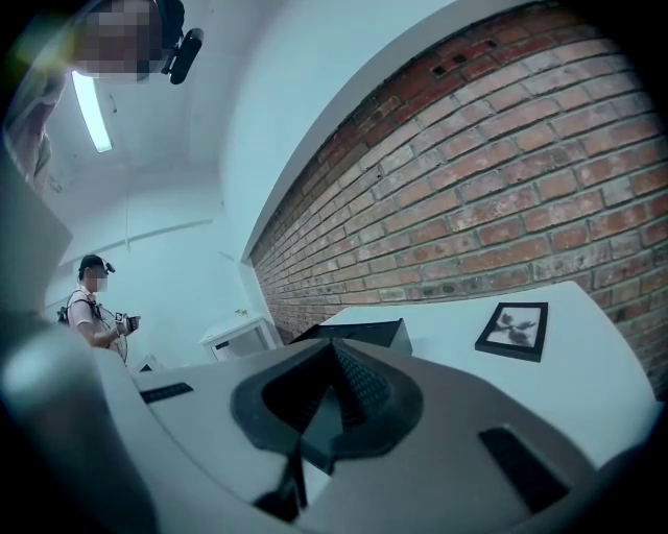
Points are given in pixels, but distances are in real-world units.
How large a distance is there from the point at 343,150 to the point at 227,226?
2090mm

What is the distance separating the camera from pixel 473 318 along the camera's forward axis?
270 mm

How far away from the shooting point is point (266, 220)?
1.055 metres

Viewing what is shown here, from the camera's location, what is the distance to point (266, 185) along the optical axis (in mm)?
745

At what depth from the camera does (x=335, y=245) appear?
695 mm

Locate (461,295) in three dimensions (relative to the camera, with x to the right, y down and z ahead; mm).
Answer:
(354, 87, 367)

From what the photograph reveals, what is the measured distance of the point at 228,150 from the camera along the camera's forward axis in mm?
1283

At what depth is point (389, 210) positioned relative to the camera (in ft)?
1.535

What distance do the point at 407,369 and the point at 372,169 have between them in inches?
21.69

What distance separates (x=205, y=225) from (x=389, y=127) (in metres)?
2.401

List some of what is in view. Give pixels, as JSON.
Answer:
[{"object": "person", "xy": [92, 305]}]

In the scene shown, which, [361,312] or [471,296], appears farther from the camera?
[361,312]

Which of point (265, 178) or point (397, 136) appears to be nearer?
point (397, 136)

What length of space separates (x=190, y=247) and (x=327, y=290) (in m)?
2.054

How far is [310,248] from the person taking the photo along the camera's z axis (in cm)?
84.9

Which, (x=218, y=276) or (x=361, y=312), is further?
(x=218, y=276)

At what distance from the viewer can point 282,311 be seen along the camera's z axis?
59.49 inches

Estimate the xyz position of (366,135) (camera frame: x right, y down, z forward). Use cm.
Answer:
(10.7, -43.4, 43.5)
